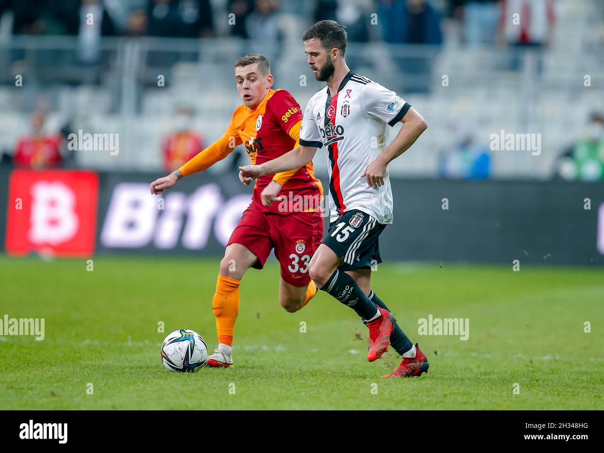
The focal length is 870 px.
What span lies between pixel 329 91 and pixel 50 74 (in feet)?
36.5

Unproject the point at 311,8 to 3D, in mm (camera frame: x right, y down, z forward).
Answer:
(211, -4844, 19250)

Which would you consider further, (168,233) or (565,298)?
(168,233)

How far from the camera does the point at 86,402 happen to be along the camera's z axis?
16.7 feet

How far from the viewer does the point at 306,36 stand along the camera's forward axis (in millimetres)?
6328

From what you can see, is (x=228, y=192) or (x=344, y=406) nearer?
(x=344, y=406)

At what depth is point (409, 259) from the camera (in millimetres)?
15254

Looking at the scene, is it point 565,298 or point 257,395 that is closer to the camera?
point 257,395

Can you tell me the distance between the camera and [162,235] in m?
15.3

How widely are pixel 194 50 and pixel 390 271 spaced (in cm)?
557

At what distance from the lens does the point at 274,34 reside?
695 inches

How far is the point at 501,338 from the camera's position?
865cm

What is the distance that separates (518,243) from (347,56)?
14.8ft

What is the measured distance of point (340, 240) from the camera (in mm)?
6085

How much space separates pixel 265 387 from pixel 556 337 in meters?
4.09

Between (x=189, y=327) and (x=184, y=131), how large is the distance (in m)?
8.10

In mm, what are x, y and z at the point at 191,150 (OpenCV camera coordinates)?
(-2076, -1424, 16207)

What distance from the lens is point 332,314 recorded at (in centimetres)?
1048

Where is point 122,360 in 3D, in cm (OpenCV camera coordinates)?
(-141, 105, 681)

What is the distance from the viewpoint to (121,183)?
1530cm
